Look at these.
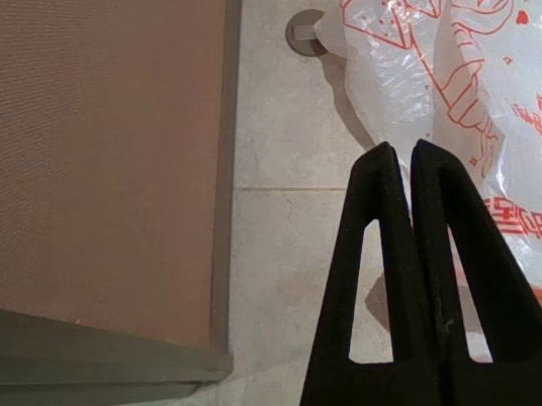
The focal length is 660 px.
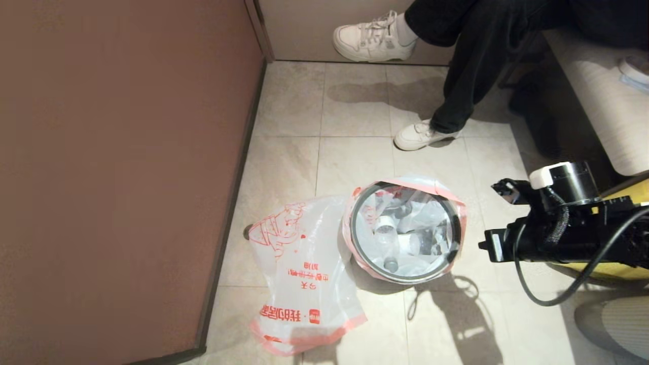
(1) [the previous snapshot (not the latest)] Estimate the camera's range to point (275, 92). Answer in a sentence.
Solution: From where the picture was taken, point (275, 92) is about 73.4 cm away.
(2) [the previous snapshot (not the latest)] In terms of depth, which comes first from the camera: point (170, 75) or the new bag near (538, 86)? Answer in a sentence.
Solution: Comparing point (170, 75) and the new bag near (538, 86), the smaller distance from the camera belongs to point (170, 75).
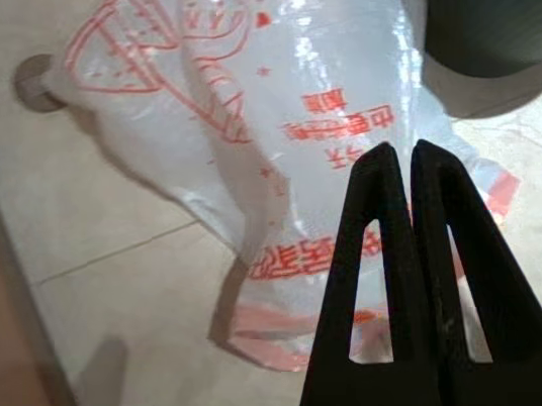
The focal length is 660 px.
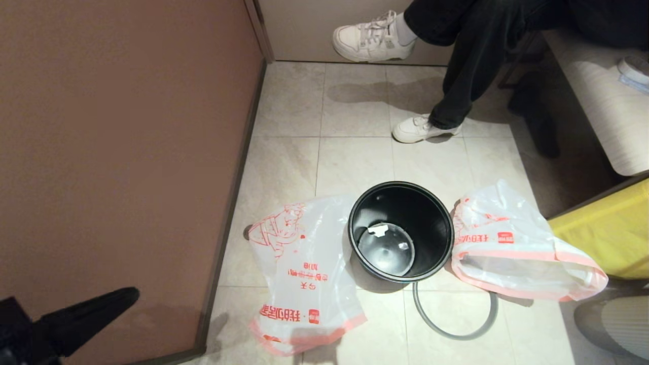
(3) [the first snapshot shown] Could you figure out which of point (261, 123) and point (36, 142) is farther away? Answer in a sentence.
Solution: Measured from the camera, the farther of point (261, 123) and point (36, 142) is point (261, 123).
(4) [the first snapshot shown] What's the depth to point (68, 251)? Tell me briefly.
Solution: Point (68, 251) appears at a camera distance of 34.0 cm.
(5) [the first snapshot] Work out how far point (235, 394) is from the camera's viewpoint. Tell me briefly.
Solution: The camera sees point (235, 394) at a depth of 64.4 cm.
